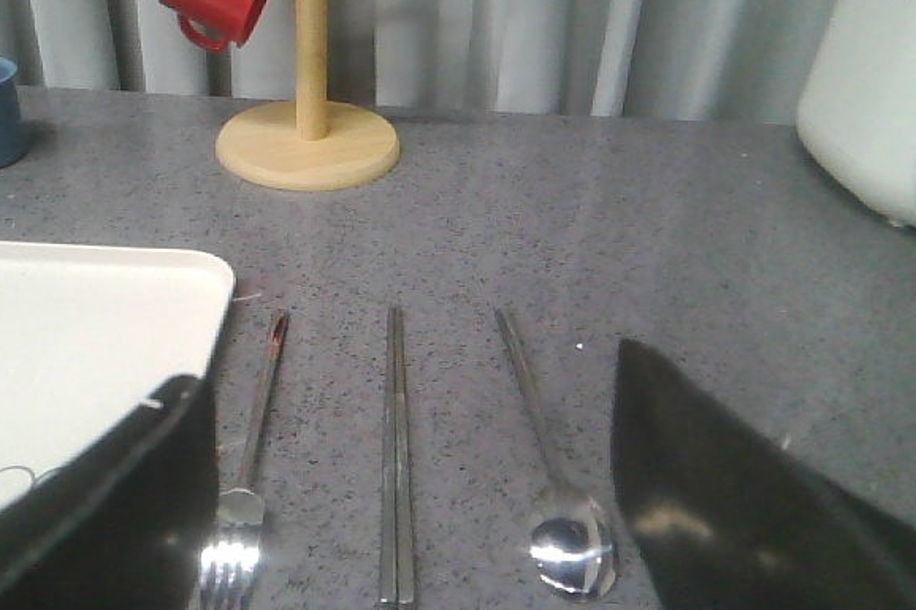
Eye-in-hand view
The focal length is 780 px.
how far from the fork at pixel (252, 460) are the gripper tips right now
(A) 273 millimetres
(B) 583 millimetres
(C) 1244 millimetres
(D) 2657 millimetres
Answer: A
